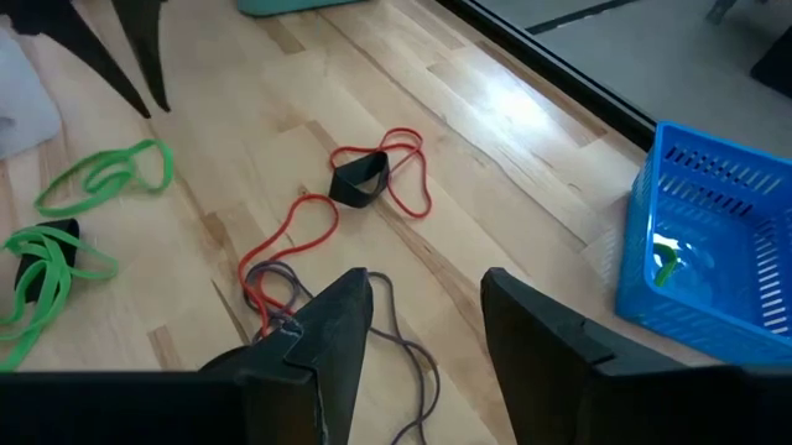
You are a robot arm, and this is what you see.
After going 50 centimetres forward, am I still short of the blue basket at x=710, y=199? Return a boolean.

False

The blue basket is on the left or the right of the end effector?

Right.

